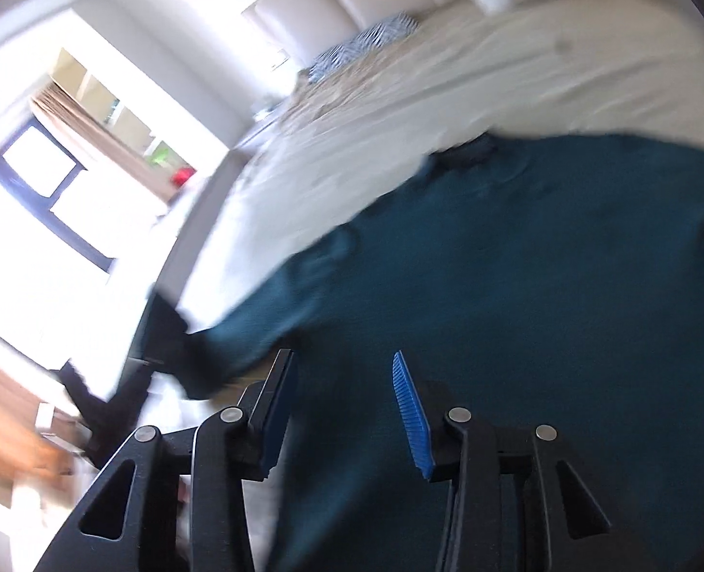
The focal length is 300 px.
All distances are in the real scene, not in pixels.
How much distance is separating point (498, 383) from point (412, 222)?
236 millimetres

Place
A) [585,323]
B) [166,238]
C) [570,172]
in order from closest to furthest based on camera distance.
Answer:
[585,323] → [570,172] → [166,238]

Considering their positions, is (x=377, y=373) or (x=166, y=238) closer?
(x=377, y=373)

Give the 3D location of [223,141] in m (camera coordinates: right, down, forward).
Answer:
(-0.945, -1.070, 1.880)

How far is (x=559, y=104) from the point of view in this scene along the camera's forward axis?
12.89 inches

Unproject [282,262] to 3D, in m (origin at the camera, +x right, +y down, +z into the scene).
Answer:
(-0.124, -0.041, 0.521)

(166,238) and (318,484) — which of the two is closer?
(318,484)

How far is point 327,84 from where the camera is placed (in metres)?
1.127

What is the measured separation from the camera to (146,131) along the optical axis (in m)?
1.810

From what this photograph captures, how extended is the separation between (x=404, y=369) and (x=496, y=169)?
13.97 inches

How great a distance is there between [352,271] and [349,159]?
0.992ft

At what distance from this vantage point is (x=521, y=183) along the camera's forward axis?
309 millimetres

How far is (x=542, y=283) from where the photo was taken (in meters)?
0.249

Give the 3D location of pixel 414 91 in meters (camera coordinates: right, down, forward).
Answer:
(0.155, -0.472, 0.605)

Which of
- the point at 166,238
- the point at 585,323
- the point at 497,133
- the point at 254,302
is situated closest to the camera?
the point at 585,323

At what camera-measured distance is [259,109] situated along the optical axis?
1.913m

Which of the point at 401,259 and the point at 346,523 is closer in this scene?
the point at 346,523

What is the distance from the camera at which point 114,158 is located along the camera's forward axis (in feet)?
5.675

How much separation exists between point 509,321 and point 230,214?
2.778ft

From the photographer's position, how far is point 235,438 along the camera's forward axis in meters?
0.069

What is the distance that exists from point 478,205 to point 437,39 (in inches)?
35.53

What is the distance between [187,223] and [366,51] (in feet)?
4.473

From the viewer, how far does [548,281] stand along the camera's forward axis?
9.66 inches
